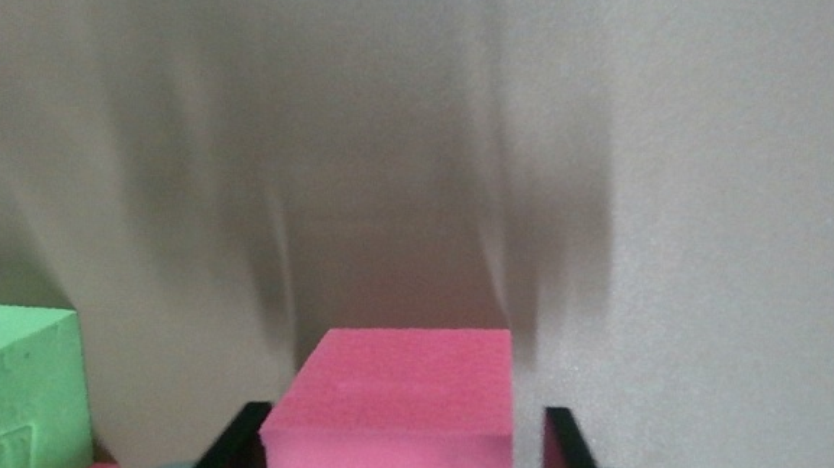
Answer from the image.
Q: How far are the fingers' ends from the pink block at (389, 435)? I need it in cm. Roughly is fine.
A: 5
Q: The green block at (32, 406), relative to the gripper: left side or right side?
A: left
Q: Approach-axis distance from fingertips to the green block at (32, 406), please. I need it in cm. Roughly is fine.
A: 1
